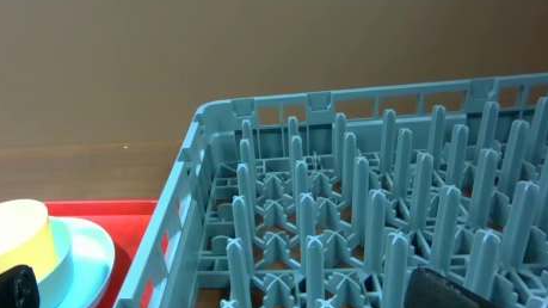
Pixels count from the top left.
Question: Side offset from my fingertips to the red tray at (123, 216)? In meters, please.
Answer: 0.117 m left

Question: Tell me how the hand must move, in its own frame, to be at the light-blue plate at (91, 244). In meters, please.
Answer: 0.132 m left, 0.180 m down, 0.236 m forward

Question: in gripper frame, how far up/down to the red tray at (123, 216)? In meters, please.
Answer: 0.194 m down

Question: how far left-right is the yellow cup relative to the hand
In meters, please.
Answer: 0.166 m left

